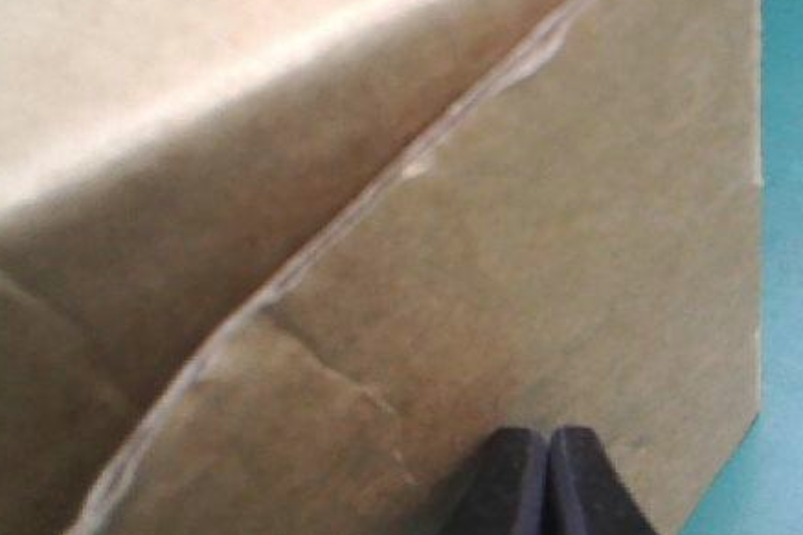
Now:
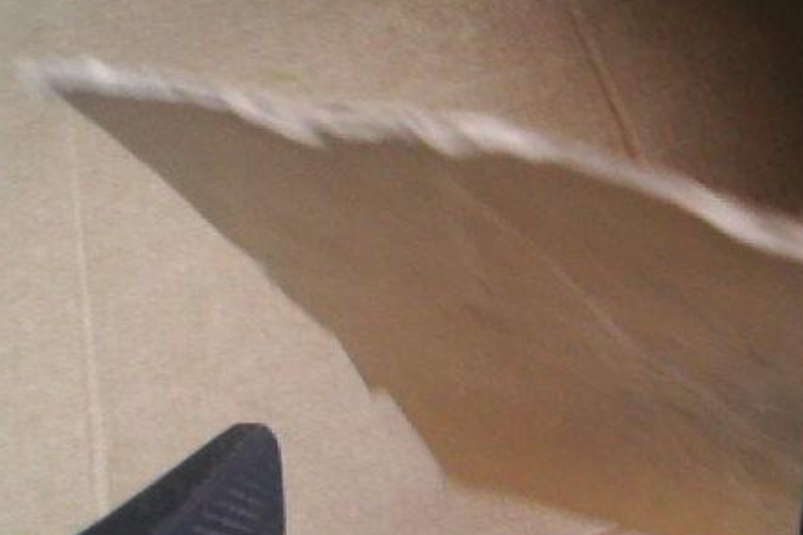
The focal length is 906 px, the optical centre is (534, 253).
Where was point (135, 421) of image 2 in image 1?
out of view
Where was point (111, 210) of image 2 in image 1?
out of view
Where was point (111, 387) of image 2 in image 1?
out of view
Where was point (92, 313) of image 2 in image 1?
out of view
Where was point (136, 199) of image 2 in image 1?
out of view
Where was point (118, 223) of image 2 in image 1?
out of view
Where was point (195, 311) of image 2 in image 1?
out of view
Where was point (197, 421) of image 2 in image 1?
out of view
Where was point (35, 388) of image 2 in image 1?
out of view
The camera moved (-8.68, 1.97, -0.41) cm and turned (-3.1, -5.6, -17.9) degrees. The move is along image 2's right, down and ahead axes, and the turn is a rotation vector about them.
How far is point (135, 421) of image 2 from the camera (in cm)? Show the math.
Same point in image 1: out of view, so can't triangulate
Estimated depth ≈ 27.2 cm
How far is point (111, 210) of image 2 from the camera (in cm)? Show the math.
Same point in image 1: out of view, so can't triangulate
Estimated depth ≈ 30.3 cm
